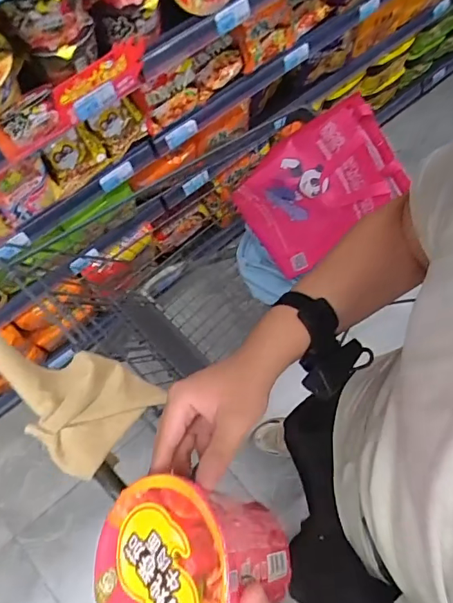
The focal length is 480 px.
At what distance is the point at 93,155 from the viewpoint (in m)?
1.00

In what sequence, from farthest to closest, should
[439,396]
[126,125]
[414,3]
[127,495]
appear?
[414,3] > [126,125] > [127,495] > [439,396]

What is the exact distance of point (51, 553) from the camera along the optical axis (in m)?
1.47

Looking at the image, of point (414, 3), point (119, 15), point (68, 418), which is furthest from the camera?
point (414, 3)

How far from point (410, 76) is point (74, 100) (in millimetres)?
1300

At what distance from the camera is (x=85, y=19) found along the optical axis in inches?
28.14

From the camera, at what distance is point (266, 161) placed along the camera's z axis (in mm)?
1046

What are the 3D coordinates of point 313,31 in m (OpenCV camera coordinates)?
(0.204, -0.632, 1.120)

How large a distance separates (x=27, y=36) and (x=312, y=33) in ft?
2.27

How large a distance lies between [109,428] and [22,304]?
0.63m

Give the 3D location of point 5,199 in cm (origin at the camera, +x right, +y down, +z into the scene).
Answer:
(-41.3, -19.1, 89.4)

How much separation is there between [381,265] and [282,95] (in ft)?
3.09

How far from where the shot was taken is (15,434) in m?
1.50

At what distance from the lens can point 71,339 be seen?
4.508 ft

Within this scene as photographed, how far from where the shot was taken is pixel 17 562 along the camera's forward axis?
1468 mm

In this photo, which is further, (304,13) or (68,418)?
(304,13)

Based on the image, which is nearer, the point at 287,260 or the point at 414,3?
the point at 287,260

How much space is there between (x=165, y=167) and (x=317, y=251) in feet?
1.35

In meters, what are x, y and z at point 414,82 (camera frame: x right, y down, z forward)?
(0.663, -0.774, 1.690)

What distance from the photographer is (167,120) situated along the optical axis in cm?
103.3

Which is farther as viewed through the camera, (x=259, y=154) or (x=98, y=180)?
(x=259, y=154)

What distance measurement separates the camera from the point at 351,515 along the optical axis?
0.51 meters

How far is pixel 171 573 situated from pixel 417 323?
9.79 inches
